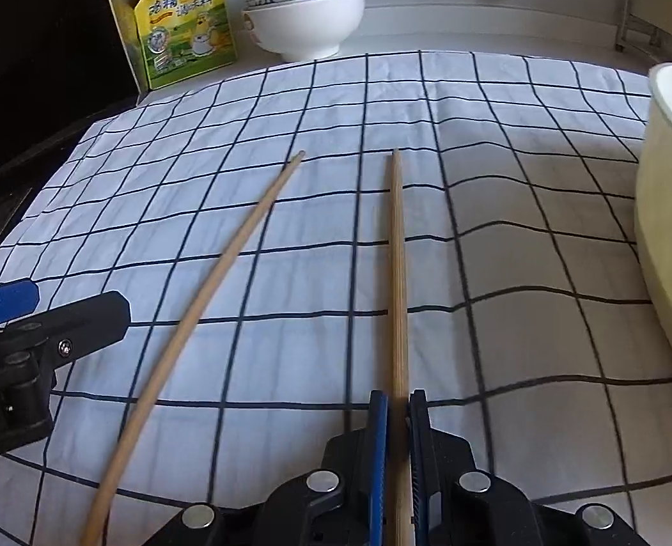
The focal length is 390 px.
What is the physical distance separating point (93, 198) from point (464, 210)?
0.27m

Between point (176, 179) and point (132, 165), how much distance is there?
71mm

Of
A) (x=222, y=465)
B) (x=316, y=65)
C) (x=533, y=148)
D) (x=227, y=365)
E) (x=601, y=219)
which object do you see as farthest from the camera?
(x=316, y=65)

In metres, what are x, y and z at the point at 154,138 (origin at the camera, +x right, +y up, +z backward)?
(-0.166, 0.122, -0.312)

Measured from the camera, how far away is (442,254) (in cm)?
16.4

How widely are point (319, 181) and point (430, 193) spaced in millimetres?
62

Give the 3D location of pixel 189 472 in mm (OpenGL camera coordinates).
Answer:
(-54, -67, -119)

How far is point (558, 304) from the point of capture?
13.2cm

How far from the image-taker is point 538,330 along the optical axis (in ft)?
0.41

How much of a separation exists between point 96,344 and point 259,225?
4.10 inches

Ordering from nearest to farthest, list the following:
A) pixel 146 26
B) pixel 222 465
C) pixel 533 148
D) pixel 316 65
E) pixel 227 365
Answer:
pixel 222 465 < pixel 227 365 < pixel 533 148 < pixel 316 65 < pixel 146 26

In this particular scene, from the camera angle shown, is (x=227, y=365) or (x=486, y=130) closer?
(x=227, y=365)

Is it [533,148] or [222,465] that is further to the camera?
[533,148]

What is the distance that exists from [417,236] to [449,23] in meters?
0.42

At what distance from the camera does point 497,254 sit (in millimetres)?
155

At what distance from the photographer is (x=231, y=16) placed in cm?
41.8

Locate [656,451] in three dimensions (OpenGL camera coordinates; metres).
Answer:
(0.106, -0.058, -0.089)

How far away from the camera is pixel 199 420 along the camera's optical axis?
0.433 ft

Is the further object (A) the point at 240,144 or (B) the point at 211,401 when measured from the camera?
(A) the point at 240,144

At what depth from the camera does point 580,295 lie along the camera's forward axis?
13.4 cm

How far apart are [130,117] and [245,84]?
5.29 inches

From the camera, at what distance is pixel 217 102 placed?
0.33 meters

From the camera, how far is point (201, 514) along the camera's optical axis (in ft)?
0.21
